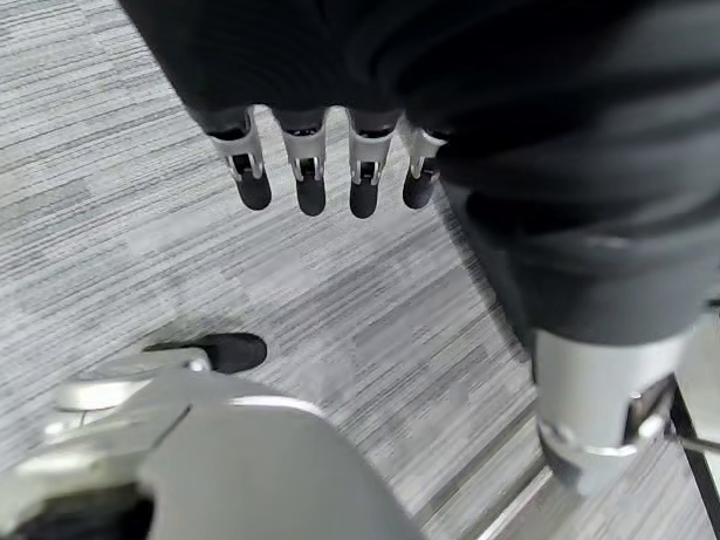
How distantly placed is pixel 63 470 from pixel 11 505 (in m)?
0.016

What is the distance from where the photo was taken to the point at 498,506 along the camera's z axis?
0.765 metres

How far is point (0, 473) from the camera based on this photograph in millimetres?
471

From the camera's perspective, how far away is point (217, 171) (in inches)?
24.73

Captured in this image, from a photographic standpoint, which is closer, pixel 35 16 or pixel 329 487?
pixel 329 487

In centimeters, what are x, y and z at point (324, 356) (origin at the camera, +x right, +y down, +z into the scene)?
(-6.4, 15.8, 65.6)

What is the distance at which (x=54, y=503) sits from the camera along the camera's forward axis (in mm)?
104

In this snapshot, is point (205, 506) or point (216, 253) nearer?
point (205, 506)

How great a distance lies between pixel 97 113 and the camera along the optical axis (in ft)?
1.879

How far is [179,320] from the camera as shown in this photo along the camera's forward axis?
1.888ft

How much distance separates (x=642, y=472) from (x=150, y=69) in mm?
1443

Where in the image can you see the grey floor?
[123,199]

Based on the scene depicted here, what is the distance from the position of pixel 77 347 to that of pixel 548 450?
25.04 inches

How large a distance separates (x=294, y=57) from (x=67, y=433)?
0.158 meters

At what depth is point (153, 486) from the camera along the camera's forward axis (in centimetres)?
9.9

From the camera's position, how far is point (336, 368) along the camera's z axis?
2.173 ft

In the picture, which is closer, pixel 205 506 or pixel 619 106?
pixel 619 106

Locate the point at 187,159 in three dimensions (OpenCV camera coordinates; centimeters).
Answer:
(-28.1, -17.9, 61.3)
